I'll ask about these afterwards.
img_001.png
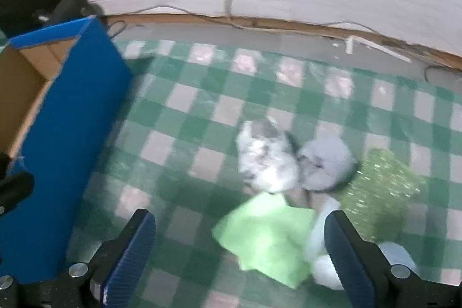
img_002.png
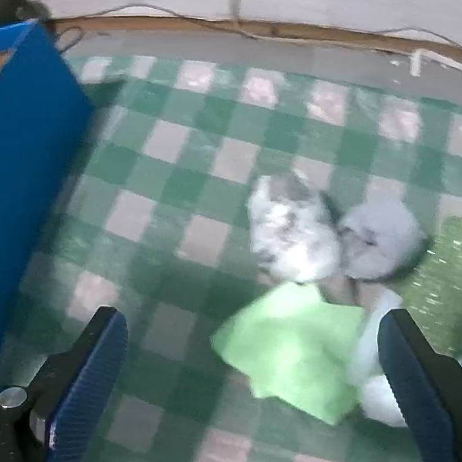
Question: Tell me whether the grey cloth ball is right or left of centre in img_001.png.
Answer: right

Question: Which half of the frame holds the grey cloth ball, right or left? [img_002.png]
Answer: right

